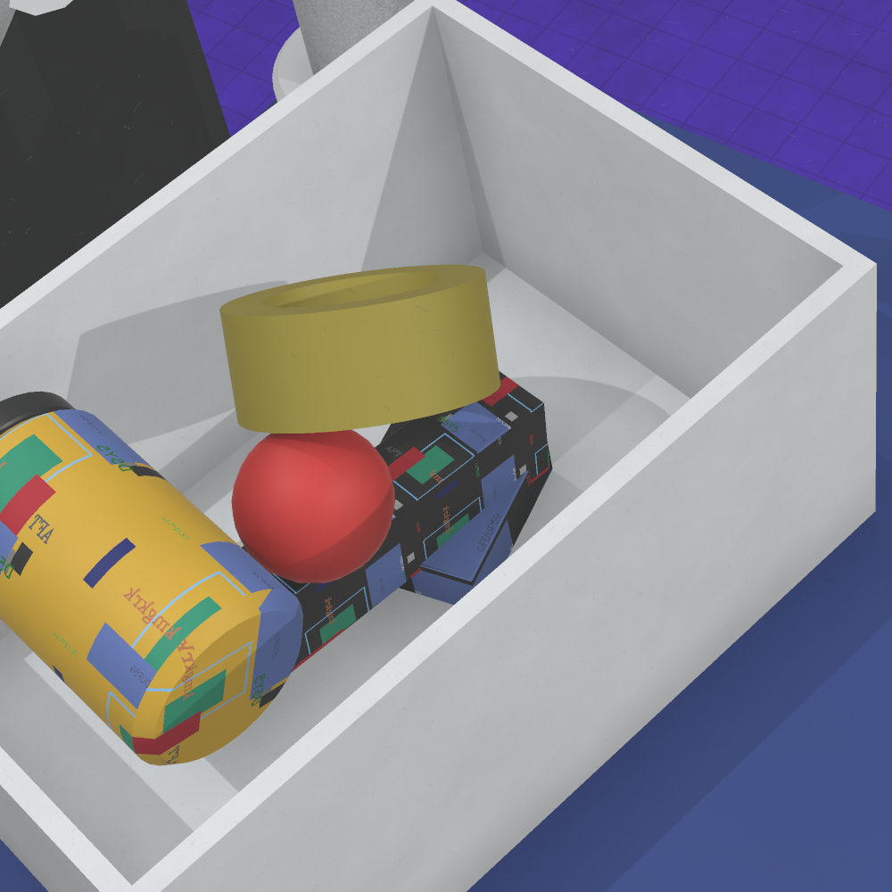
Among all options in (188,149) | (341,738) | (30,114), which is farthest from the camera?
(188,149)

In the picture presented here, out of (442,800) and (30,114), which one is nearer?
(442,800)

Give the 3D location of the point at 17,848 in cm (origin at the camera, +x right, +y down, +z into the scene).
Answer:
(-17.9, 16.9, 92.5)

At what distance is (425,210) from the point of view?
42.22 inches

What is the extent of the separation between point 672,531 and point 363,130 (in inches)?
10.17

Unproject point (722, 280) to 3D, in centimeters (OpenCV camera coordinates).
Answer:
(11.9, -7.1, 95.0)

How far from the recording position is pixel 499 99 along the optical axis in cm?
100.2

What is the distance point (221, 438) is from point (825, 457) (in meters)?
0.297

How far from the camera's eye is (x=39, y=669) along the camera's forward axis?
3.324ft

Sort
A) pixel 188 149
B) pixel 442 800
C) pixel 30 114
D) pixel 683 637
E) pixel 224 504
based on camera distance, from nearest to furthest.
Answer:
pixel 442 800
pixel 683 637
pixel 224 504
pixel 30 114
pixel 188 149

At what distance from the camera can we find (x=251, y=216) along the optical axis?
98.6cm

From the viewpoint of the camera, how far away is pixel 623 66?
7.134 ft

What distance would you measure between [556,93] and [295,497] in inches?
8.59

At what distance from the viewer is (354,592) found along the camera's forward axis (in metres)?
0.957

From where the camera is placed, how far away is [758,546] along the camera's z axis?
0.932 meters

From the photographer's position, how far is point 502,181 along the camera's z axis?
105.5 cm

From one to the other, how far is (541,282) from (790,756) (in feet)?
0.933

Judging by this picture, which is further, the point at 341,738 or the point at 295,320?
the point at 295,320

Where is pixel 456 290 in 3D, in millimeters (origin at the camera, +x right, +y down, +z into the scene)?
(4, -62, 884)

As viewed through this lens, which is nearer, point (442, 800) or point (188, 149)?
point (442, 800)

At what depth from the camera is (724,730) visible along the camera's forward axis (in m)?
0.944

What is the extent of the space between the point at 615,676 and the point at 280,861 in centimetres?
17.8

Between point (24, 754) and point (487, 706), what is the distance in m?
0.254
